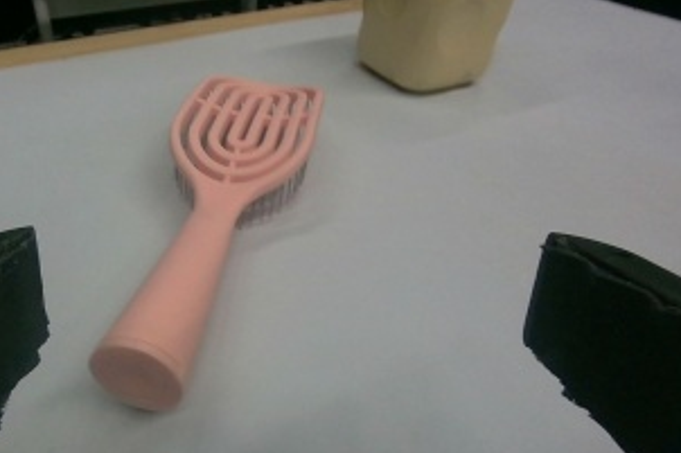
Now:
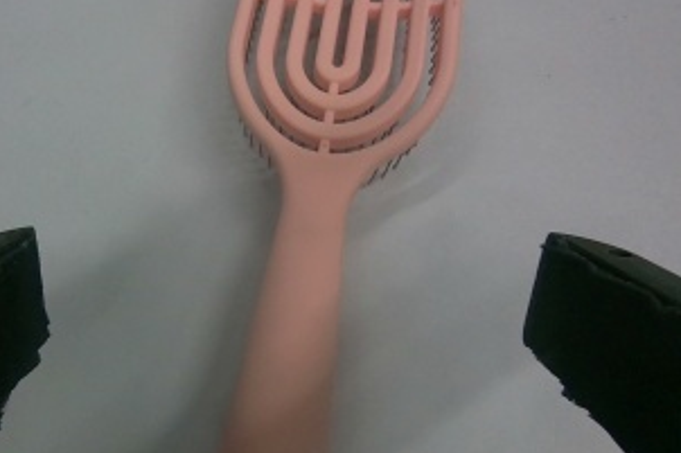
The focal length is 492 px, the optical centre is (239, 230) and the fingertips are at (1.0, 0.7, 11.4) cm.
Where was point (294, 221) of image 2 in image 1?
[198, 215]
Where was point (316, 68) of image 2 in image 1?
[227, 140]
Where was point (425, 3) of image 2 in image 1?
[297, 115]
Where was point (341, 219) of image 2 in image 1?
[233, 217]
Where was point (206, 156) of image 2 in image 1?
[147, 203]
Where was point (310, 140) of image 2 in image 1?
[218, 176]
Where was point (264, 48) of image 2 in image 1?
[195, 129]
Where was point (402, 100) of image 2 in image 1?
[278, 157]
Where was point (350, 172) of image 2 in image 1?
[242, 192]
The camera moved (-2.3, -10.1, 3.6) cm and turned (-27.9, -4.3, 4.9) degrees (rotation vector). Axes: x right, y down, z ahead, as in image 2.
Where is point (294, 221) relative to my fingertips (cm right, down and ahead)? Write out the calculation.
In image 1: (198, 215)
Lens distortion: small
Without the rotation = (198, 215) rotated by (27.9, 4.3, -4.9) degrees = (220, -46)
Disparity in y = -46 - 221 = -267 px
Pixels from centre = -46 - 230 = -276 px
Depth = (focal length · move down - pixels from centre · move ahead) / disparity = (492 · (-10.1) - (-276) · 3.6) / (-267) = (-4969.2 - (-993.6)) / (-267) = -3975.6 / (-267) = 14.9 cm
Right of the camera = (x - centre x) · depth / focal length = (294 - 239) · 14.9 / 492 = 1.7 cm
Down from the camera = (y - centre y) · depth / focal length = (221 - 230) · 14.9 / 492 = -0.3 cm
From the fingertips = (right, down, depth) - fingertips = (1.7, -0.3, 14.9) - (1.0, 0.7, 11.4) = (0.7, -1.0, 3.5) cm
Between the fingers? no
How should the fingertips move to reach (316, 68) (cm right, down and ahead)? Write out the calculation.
In image 1: (227, 140)
Lens distortion: small
Without the rotation = (227, 140) rotated by (27.9, 4.3, -4.9) degrees = (245, -158)
Disparity in y = -158 - 68 = -226 px
Pixels from centre = -158 - 230 = -388 px
Depth = (focal length · move down - pixels from centre · move ahead) / disparity = (492 · (-10.1) - (-388) · 3.6) / (-226) = (-4969.2 - (-1396.8)) / (-226) = -3572.4 / (-226) = 15.8 cm
Right of the camera = (x - centre x) · depth / focal length = (316 - 239) · 15.8 / 492 = 2.5 cm
Down from the camera = (y - centre y) · depth / focal length = (68 - 230) · 15.8 / 492 = -5.2 cm
From the fingertips = (right, down, depth) - fingertips = (2.5, -5.2, 15.8) - (1.0, 0.7, 11.4) = (1.5, -5.9, 4.4) cm
Between the fingers? no
